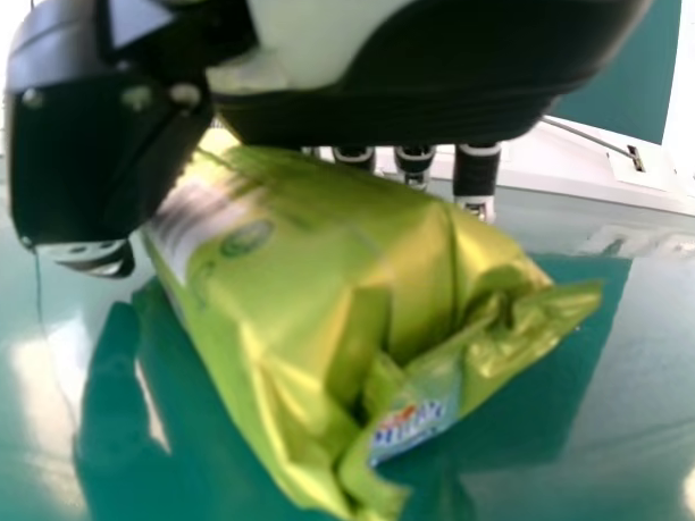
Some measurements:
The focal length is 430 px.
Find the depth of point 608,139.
Roughly 19.5 in.

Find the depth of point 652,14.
Roughly 18.4 in.

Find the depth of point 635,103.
Roughly 20.6 in.

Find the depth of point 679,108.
Roughly 20.7 in.

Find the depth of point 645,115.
Roughly 20.9 in.

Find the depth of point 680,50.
Roughly 19.3 in.

